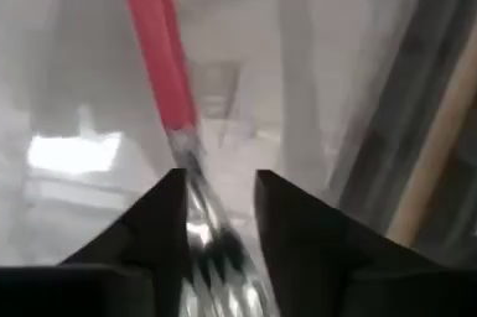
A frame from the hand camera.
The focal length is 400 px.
**Question:** Depth estimate for the red-handled fork at x=154, y=27, please. [mm]
**Answer:** Approximately 184 mm

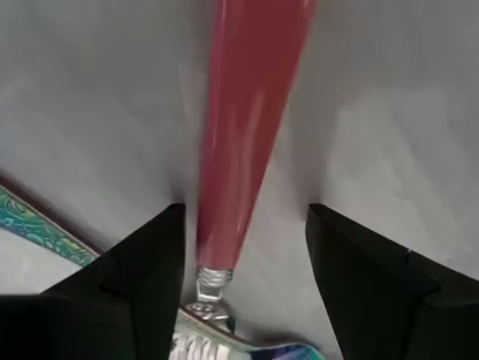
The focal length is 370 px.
**Question:** Depth estimate for the red fork at x=248, y=96, please. [mm]
**Answer:** Approximately 86 mm

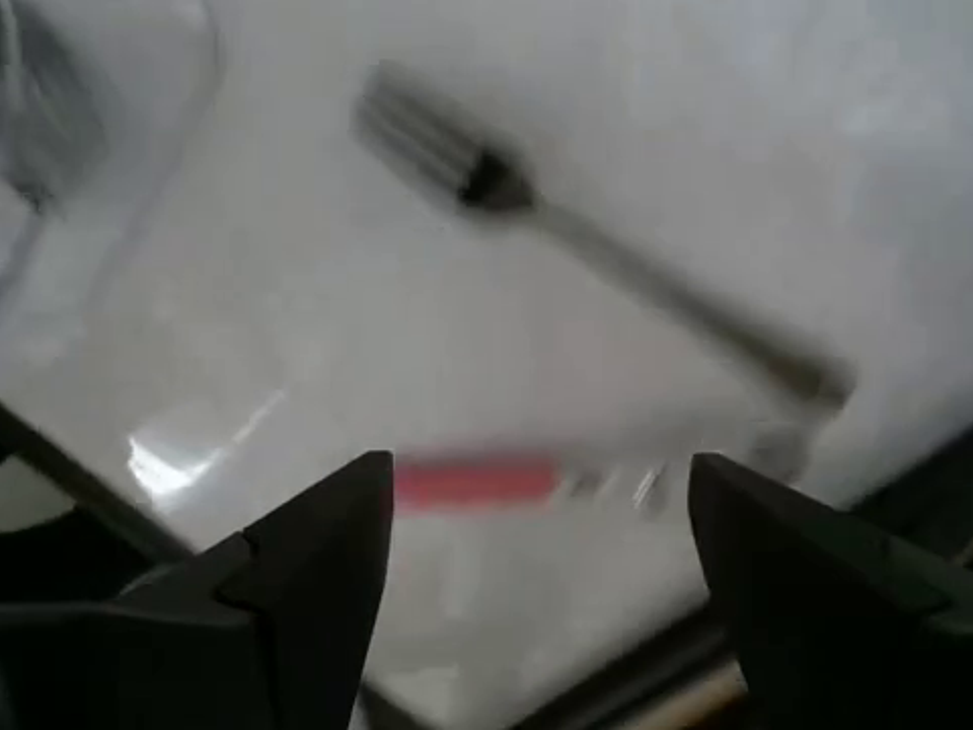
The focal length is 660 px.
**Question:** Depth estimate for the red fork at x=473, y=483, please. [mm]
**Answer:** Approximately 264 mm

